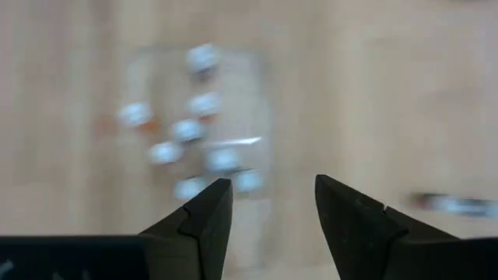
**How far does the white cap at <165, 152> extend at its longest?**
about 3.1cm

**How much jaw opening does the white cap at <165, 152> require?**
about 2.0cm

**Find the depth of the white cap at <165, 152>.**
about 23.6cm

